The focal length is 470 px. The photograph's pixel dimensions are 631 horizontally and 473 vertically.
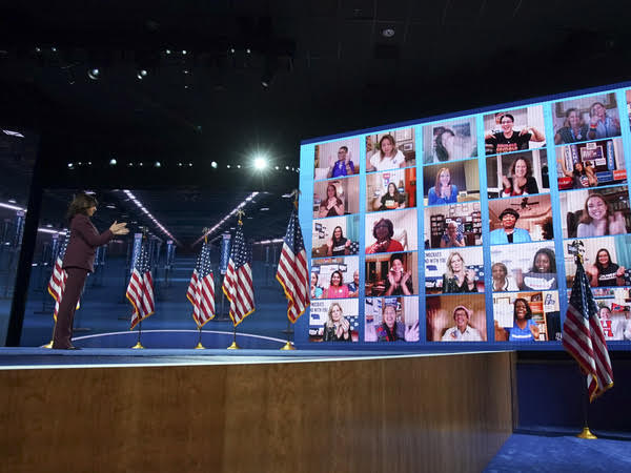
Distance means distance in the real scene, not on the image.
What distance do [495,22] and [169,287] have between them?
6.58 metres

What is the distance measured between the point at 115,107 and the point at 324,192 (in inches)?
147

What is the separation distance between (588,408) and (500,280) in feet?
5.13

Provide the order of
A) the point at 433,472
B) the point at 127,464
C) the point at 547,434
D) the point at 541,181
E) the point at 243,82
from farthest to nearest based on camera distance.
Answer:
1. the point at 243,82
2. the point at 541,181
3. the point at 547,434
4. the point at 433,472
5. the point at 127,464

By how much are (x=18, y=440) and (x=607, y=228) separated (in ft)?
18.6

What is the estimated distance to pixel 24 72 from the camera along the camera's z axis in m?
6.72

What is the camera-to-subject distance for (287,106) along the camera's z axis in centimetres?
733

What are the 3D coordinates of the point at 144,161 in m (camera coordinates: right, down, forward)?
(-2.99, -1.31, 8.21)

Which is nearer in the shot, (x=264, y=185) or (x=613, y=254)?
(x=613, y=254)

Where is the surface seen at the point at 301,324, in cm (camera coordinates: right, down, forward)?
(-20, 121, 648)

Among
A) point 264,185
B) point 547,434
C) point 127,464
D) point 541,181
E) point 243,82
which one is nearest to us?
point 127,464

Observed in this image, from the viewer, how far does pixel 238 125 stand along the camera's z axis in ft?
25.9

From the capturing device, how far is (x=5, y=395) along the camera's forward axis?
26.8 inches

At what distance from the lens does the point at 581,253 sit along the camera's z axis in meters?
5.12

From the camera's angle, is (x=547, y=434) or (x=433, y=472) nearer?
(x=433, y=472)

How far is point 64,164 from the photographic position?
8.29 m

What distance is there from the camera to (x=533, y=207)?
17.9ft

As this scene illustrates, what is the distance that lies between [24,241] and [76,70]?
2.89 meters

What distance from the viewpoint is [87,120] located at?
7.98 metres

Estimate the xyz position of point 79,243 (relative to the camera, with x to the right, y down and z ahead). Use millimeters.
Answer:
(-1672, 48, 3326)

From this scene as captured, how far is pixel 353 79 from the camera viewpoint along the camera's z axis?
657 cm

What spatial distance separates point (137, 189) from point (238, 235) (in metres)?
2.81

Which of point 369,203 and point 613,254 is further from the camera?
point 369,203
